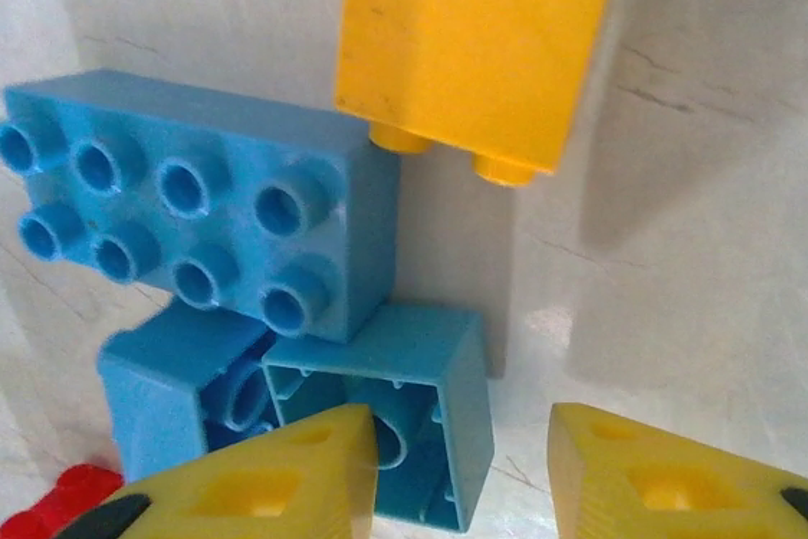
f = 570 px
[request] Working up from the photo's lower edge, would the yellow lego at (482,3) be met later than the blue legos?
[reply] yes
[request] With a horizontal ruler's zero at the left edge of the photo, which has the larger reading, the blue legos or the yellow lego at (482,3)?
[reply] the yellow lego
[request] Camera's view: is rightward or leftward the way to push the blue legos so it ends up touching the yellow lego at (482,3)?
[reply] rightward
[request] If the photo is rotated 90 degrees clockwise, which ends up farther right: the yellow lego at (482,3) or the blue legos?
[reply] the yellow lego
